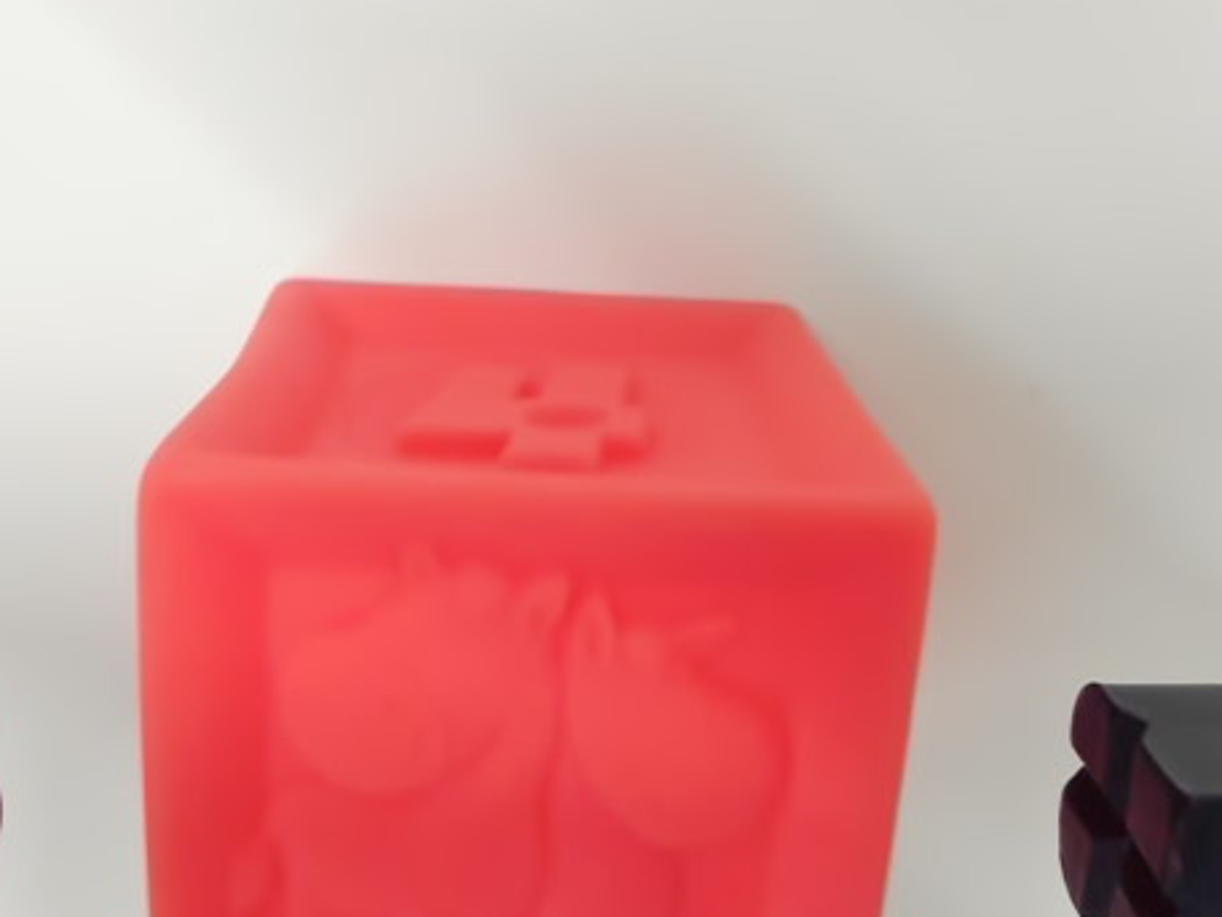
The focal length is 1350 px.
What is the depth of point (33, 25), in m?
0.13
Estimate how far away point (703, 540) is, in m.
0.09
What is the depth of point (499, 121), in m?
0.13
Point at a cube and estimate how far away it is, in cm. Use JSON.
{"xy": [531, 591], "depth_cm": 9.2}
